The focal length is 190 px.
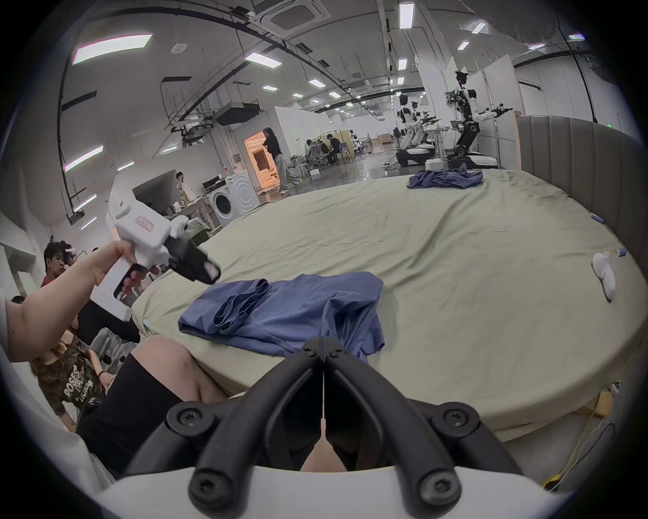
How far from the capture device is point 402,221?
1.655 ft

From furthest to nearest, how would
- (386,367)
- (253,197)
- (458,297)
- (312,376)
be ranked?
1. (253,197)
2. (458,297)
3. (386,367)
4. (312,376)

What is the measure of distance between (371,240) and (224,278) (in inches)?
16.71

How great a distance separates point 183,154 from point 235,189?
5605 millimetres

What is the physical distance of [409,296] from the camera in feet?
0.92

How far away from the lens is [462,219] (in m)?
0.42

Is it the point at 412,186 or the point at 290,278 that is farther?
the point at 412,186

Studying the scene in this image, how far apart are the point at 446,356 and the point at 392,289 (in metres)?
0.14

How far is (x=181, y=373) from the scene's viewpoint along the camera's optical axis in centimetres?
23.0

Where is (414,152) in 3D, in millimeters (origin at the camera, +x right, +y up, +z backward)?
(1862, 2207, -3262)

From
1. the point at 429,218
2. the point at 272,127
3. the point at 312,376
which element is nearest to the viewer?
the point at 312,376

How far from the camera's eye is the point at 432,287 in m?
0.28

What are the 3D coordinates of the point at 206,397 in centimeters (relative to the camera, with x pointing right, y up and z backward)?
(-21.5, -25.2, -24.9)

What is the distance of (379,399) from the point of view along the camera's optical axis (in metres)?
0.06

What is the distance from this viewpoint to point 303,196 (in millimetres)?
1171

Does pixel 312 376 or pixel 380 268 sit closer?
pixel 312 376

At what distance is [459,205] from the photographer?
48.9cm

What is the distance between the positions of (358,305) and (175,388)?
12.27 inches

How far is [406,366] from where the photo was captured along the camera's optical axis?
192mm

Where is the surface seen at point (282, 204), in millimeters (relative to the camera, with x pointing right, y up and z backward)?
(-259, 348, -1161)

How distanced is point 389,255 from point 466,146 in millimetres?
2672

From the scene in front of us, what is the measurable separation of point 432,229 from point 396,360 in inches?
13.51

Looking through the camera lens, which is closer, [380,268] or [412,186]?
[380,268]
